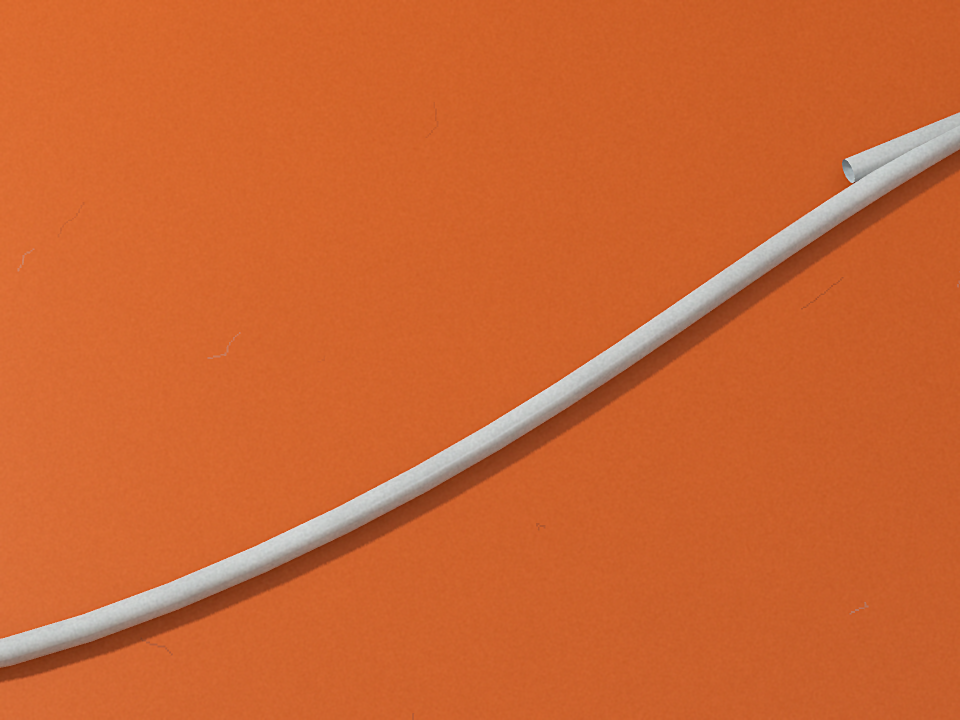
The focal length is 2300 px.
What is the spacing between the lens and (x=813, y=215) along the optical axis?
1.830 feet

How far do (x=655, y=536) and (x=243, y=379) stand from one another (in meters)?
0.104

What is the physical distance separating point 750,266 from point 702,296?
0.047 ft

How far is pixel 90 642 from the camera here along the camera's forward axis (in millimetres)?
518

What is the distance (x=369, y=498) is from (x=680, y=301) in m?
0.089

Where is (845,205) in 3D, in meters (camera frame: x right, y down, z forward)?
(0.089, -0.038, 0.559)

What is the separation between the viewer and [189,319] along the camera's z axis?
55.1 cm

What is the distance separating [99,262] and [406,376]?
80 millimetres

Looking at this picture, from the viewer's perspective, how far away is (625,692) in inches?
20.31

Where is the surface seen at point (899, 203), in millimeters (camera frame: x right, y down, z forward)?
(103, -39, 566)

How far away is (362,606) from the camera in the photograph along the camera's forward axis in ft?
1.715

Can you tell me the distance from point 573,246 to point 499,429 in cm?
5.4

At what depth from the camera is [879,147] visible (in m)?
0.566

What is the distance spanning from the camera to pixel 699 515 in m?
0.533

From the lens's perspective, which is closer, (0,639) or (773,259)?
(0,639)

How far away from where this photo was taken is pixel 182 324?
0.550 m

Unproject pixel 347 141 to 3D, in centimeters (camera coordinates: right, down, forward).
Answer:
(-3.3, -5.4, 57.1)

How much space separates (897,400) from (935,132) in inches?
2.78

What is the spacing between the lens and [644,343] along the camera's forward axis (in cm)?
54.4

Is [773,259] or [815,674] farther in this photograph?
[773,259]
